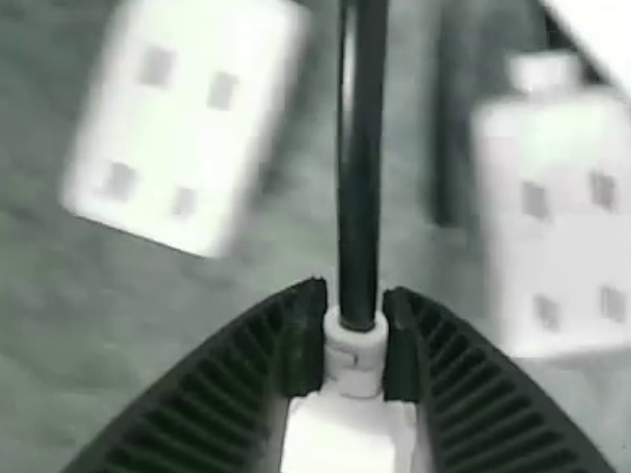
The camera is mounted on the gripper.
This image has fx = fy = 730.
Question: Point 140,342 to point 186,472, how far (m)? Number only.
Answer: 0.083

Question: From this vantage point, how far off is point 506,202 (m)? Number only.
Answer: 0.129

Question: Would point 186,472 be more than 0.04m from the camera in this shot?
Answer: yes

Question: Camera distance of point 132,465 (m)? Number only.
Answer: 0.090

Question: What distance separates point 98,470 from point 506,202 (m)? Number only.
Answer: 0.078

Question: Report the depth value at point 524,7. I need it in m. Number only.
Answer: 0.135

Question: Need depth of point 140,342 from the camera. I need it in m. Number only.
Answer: 0.169

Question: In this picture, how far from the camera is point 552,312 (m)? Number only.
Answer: 0.132

